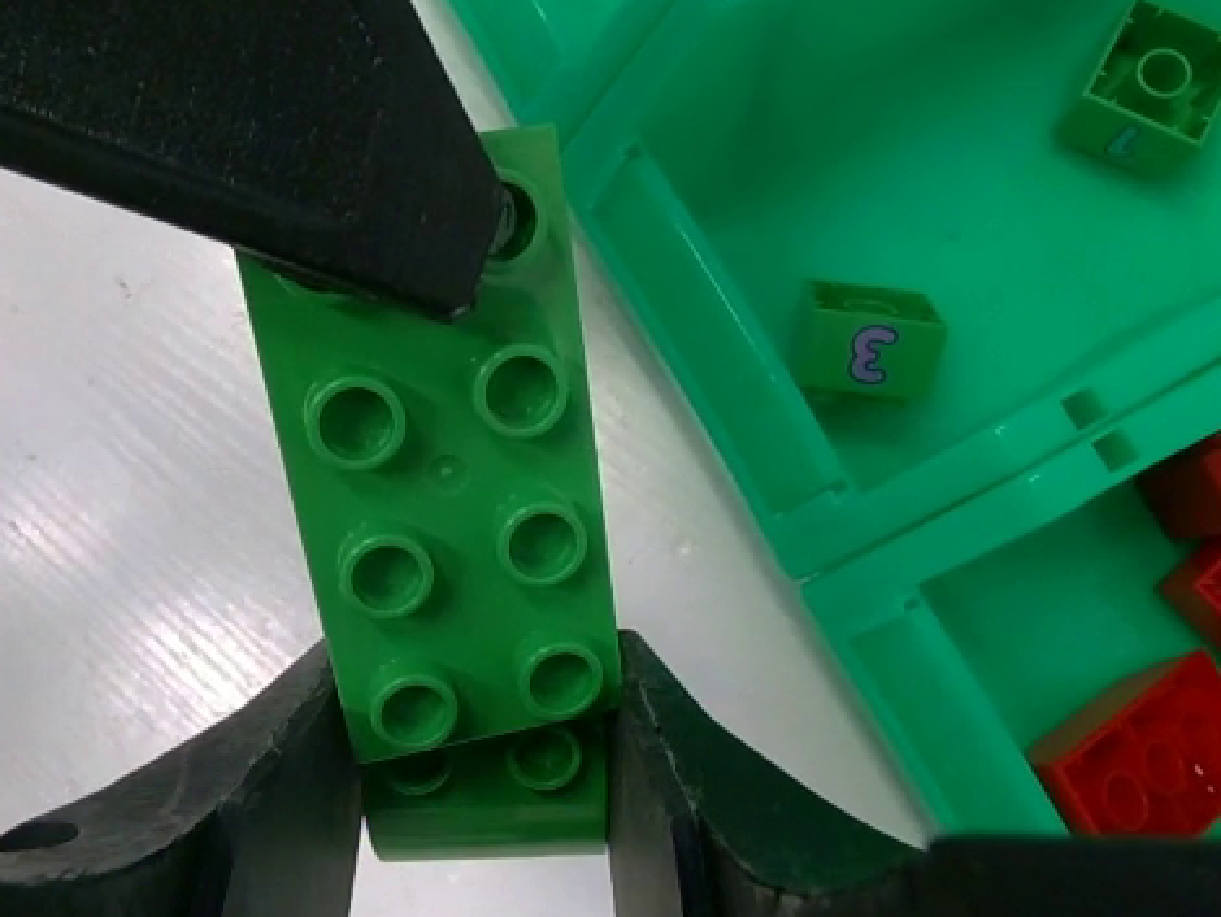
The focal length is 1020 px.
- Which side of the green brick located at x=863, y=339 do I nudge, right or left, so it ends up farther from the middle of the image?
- Left.
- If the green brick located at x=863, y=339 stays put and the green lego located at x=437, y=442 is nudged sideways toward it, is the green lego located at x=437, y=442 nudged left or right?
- Right.
